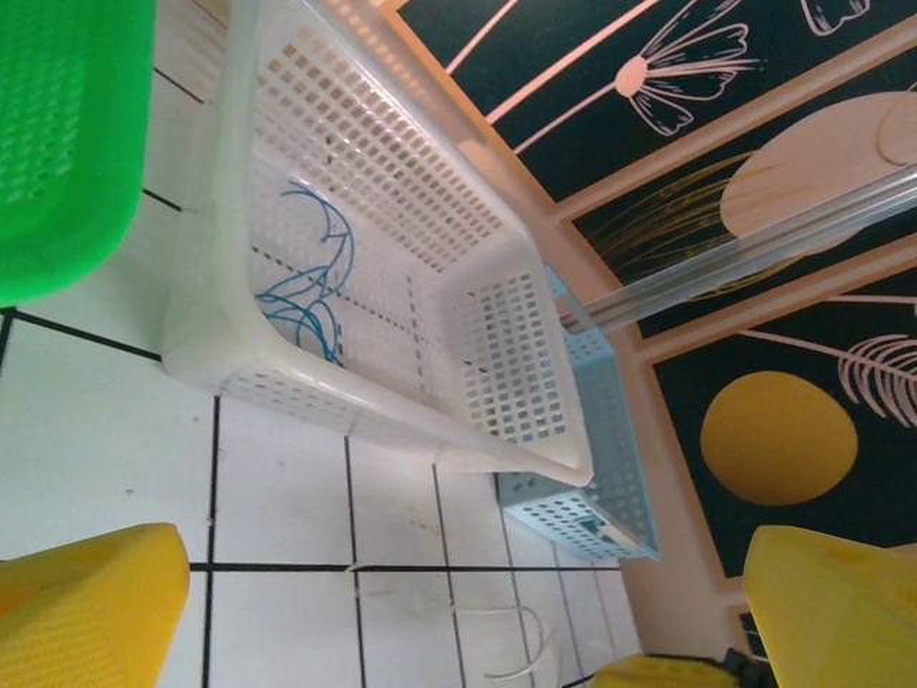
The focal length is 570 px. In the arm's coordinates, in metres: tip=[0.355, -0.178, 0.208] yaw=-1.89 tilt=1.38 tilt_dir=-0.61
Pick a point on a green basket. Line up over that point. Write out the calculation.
Green basket: pixel (75, 56)
Spot straight below the gripper: left of the image
Gap right in the image ~ -0.094 m (measured in the arm's xy plane; from this camera angle, the point appears right of the landing spot)
Gap up in the image ~ 0.184 m
Image right, in the arm's axes = (cos(yaw), sin(yaw)) = (cos(-1.89), sin(-1.89)) = (-0.314, -0.949)
Image up, in the arm's axes = (-sin(yaw), cos(yaw)) = (0.949, -0.314)
Move = gap right * image right + gap up * image up = -0.094 * (-0.314, -0.949) + 0.184 * (0.949, -0.314) = (0.204, 0.031) m
Goal = tip + move = (0.355, -0.178) + (0.204, 0.031) = (0.559, -0.147) m
Distance to move = sqrt(0.204**2 + 0.031**2) = 0.206 m
Lined up already (within 0.02 m)? 0.206 >= 0.02, so no
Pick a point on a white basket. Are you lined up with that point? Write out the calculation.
White basket: pixel (456, 376)
Spot straight below the gripper: left of the image
Gap right in the image ~ 0.249 m
Gap up in the image ~ 0.300 m
Image right, in the arm's axes = (cos(yaw), sin(yaw)) = (cos(-1.89), sin(-1.89)) = (-0.314, -0.949)
Image up, in the arm's axes = (-sin(yaw), cos(yaw)) = (0.949, -0.314)
Move = gap right * image right + gap up * image up = 0.249 * (-0.314, -0.949) + 0.300 * (0.949, -0.314) = (0.207, -0.331) m
Goal = tip + move = (0.355, -0.178) + (0.207, -0.331) = (0.562, -0.509) m
Distance to move = sqrt(0.207**2 + (-0.331)**2) = 0.390 m
Lined up (within 0.02 m)? 0.390 >= 0.02, so no
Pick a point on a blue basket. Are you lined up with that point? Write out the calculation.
Blue basket: pixel (599, 519)
Spot straight below the gripper: left of the image
Gap right in the image ~ 0.387 m
Gap up in the image ~ 0.200 m
Image right, in the arm's axes = (cos(yaw), sin(yaw)) = (cos(-1.89), sin(-1.89)) = (-0.314, -0.949)
Image up, in the arm's axes = (-sin(yaw), cos(yaw)) = (0.949, -0.314)
Move = gap right * image right + gap up * image up = 0.387 * (-0.314, -0.949) + 0.200 * (0.949, -0.314) = (0.068, -0.430) m
Goal = tip + move = (0.355, -0.178) + (0.068, -0.430) = (0.423, -0.608) m
Distance to move = sqrt(0.068**2 + (-0.430)**2) = 0.435 m
Lined up (within 0.02 m)? 0.435 >= 0.02, so no
